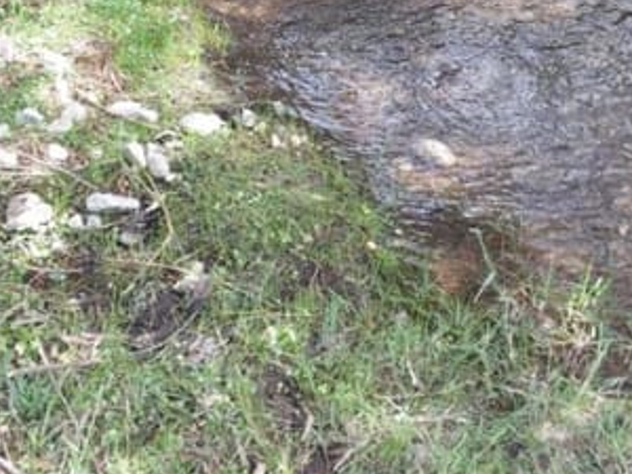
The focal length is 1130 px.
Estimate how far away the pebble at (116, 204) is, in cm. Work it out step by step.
Edges: (85, 203), (141, 207)
Actual size: about 13.5 cm
Size in the image = sqrt((141 - 85)^2 + (207 - 203)^2) = 56 px
Depth = focal length * actual size / size in the image = 1130 * 13.5 / 56 = 272.4 cm
